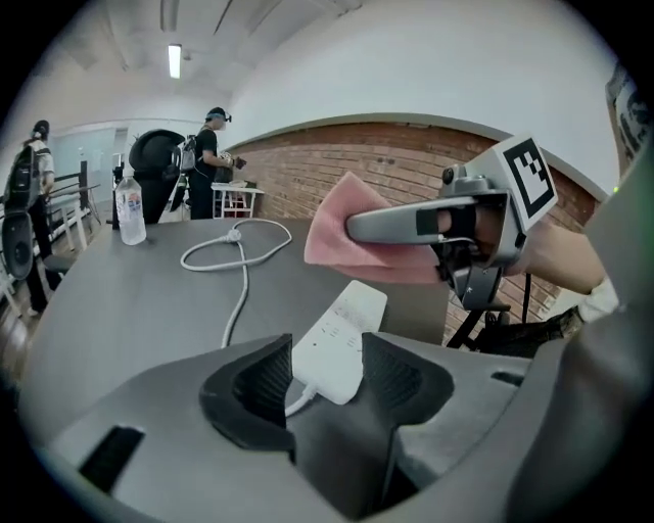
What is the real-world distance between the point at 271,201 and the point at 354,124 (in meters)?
1.232

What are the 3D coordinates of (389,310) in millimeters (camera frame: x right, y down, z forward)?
(135, 111, 316)

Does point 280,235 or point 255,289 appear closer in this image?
point 255,289

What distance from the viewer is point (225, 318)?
0.656 ft

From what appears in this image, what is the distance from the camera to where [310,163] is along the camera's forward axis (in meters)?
1.195

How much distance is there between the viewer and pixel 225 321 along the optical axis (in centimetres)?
19.5

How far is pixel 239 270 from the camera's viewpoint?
0.311 metres

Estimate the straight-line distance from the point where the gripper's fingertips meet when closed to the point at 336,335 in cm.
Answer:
10.0

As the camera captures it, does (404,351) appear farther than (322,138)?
No

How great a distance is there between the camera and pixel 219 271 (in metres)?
0.290

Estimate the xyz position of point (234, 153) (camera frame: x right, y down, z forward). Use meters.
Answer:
(-1.996, -2.265, 2.645)

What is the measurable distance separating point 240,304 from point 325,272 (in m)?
0.224

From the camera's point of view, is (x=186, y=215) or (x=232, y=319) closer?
(x=232, y=319)

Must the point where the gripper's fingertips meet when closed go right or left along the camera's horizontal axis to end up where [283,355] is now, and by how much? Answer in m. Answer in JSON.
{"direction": "left", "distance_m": 0.040}

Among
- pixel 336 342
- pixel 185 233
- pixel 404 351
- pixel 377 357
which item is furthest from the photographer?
pixel 185 233

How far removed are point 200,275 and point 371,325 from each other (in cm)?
33.4

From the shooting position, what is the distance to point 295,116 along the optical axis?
3.407 ft

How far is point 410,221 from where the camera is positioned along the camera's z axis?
0.106 metres

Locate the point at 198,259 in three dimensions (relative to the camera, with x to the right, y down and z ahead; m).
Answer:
(-0.300, 0.002, 0.300)

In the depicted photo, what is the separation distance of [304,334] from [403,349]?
172 millimetres

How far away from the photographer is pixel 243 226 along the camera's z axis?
0.551m

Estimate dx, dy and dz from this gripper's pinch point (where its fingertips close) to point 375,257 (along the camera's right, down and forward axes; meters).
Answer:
(0.035, -0.055, 0.026)

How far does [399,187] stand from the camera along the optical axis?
765 millimetres

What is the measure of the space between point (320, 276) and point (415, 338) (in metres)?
0.247

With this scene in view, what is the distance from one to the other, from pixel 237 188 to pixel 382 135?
1651 millimetres

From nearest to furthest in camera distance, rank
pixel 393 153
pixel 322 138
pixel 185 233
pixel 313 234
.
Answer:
pixel 313 234 < pixel 185 233 < pixel 393 153 < pixel 322 138

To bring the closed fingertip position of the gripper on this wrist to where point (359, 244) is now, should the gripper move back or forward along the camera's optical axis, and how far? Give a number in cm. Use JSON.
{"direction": "forward", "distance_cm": 2.8}
